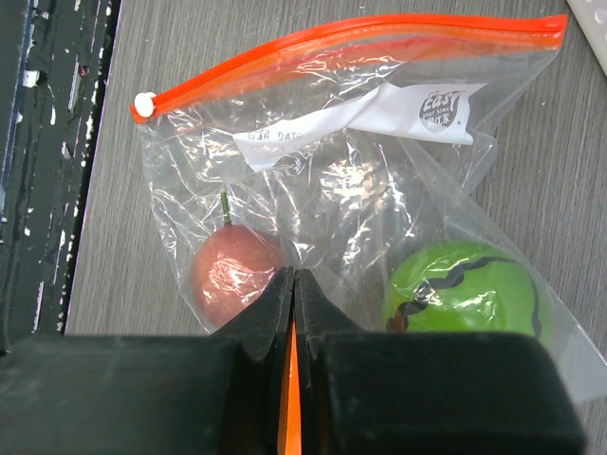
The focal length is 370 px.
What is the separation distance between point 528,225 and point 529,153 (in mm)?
48

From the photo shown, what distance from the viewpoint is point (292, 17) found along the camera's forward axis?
25.9 centimetres

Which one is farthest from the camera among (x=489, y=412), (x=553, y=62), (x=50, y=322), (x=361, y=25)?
(x=50, y=322)

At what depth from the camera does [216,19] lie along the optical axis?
0.264m

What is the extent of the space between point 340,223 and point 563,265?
0.489 feet

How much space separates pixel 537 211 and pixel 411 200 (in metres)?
0.083

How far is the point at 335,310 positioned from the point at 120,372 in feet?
0.234

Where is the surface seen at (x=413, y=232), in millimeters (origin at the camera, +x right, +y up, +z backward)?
(77, -1, -251)

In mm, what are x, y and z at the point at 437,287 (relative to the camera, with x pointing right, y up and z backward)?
(68, -27, -180)

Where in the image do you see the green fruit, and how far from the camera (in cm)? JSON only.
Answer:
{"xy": [465, 290], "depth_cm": 17.5}

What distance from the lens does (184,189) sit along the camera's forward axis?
0.266m

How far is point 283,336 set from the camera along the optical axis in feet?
0.271

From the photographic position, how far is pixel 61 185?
0.275 meters

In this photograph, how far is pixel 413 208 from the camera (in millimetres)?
251

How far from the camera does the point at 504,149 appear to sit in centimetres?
24.6

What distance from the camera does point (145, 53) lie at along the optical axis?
269mm

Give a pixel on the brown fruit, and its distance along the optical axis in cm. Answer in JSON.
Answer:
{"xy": [232, 275], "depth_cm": 20.8}

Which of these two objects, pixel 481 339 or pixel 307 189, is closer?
pixel 481 339

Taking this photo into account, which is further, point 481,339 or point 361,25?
point 361,25
